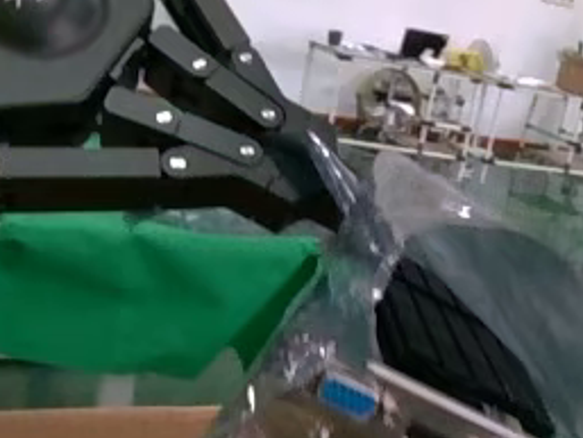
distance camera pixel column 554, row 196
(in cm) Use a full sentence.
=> Seen from the camera, pixel column 554, row 196 lies at a depth of 507.5 centimetres.
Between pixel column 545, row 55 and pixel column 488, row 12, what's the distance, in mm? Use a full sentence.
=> From pixel column 545, row 55 to pixel column 488, row 12 it is 489 millimetres.
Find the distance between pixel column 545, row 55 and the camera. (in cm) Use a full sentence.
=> Pixel column 545, row 55 appears at a camera distance of 565.6 centimetres.
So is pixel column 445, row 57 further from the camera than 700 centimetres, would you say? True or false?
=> false
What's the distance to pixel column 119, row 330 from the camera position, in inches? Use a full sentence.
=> From the viewpoint of this photo, pixel column 119, row 330 is 49.3 inches away.
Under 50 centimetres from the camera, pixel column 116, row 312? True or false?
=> false
